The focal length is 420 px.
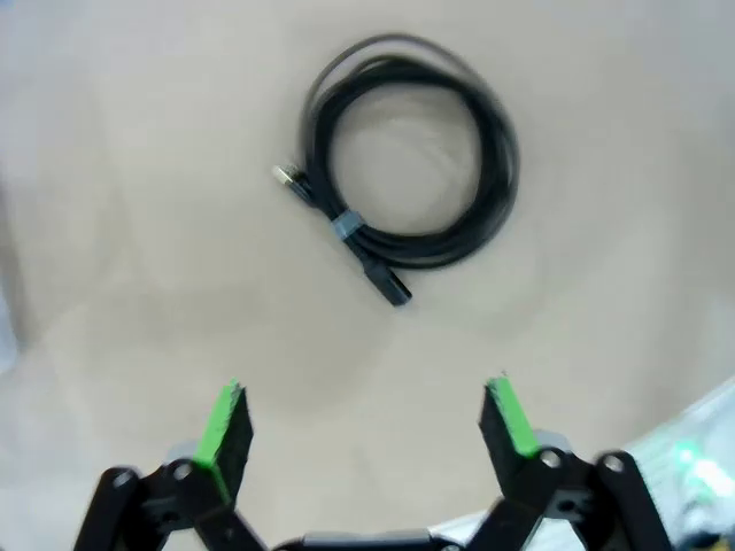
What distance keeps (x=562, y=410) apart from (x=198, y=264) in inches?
11.16

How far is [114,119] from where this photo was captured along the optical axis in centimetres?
25.2

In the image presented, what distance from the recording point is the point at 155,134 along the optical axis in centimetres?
25.5

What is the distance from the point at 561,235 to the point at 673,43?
230 mm

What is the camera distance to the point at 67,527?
287 mm

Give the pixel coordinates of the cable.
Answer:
(409, 149)

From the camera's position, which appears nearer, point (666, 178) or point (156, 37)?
point (156, 37)

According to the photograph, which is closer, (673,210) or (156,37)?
(156,37)

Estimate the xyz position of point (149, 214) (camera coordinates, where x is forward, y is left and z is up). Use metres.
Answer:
(0.260, 0.149, 0.048)

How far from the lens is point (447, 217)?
0.265 metres

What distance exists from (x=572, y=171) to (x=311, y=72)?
19.3 centimetres

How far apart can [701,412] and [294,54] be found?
0.673 metres

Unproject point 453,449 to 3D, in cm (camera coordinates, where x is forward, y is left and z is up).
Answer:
(28.4, -6.3, -12.0)

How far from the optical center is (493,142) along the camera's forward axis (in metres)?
0.249

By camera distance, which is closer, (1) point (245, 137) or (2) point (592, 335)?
(1) point (245, 137)

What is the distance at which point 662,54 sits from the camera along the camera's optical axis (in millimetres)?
254

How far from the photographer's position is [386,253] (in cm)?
25.3

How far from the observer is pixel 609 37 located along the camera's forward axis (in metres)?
0.253
